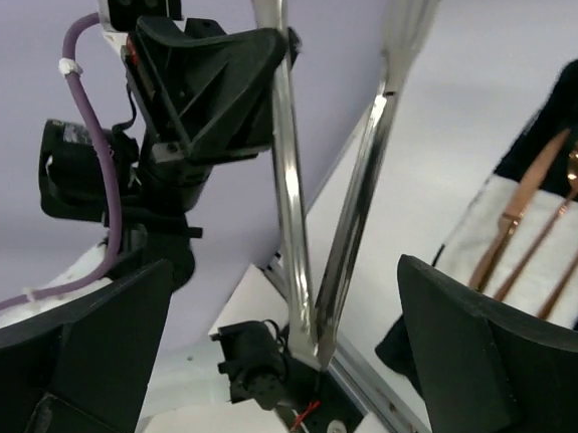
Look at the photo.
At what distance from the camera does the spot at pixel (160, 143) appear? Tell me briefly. The range from the camera to the spot at pixel (160, 143) is 24.2 centimeters.
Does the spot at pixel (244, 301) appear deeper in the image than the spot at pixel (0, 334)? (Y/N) Y
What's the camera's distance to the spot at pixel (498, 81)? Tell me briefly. The z-distance from the camera to the spot at pixel (498, 81) is 50.0 centimeters.
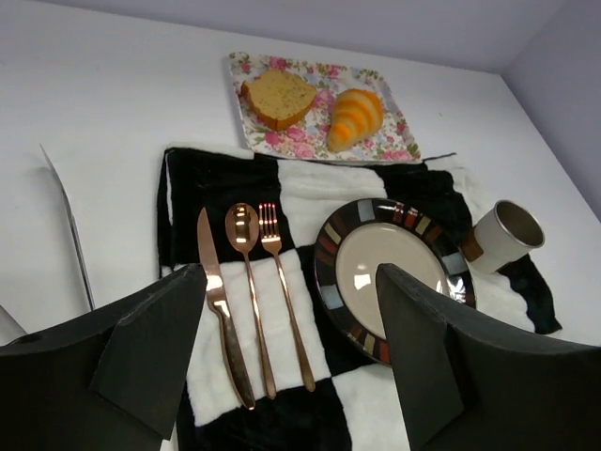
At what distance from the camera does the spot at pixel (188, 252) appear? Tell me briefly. The range from the camera to the spot at pixel (188, 252) is 38.1 centimeters.
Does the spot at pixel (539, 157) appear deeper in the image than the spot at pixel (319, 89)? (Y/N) Y
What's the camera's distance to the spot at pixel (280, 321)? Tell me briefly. The z-distance from the camera to the spot at pixel (280, 321) is 38.5 centimeters.
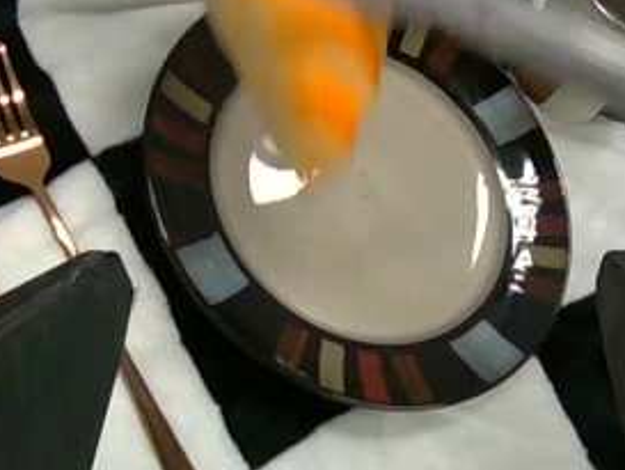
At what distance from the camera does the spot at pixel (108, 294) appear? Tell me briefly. The range from the camera to the spot at pixel (108, 294) is 14.4 centimeters.
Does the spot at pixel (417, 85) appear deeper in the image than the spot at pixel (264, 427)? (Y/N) Y
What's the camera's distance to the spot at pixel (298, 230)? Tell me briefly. The z-distance from the camera to the spot at pixel (298, 230) is 41.0 centimeters.
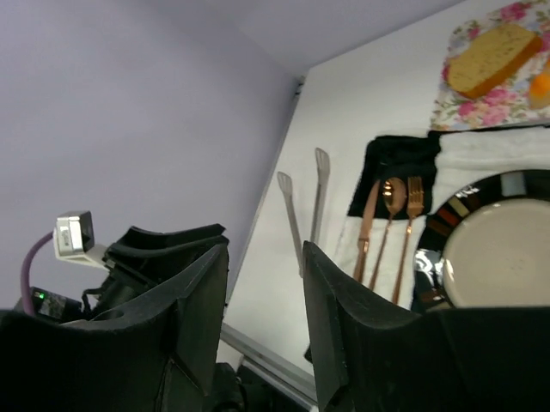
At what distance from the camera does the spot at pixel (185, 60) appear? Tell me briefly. The range from the camera to the spot at pixel (185, 60) is 78.4 centimeters.
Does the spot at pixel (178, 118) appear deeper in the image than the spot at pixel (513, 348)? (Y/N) Y
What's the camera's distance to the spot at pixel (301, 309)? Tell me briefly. The z-distance from the camera to the spot at pixel (301, 309) is 60.2 centimeters.
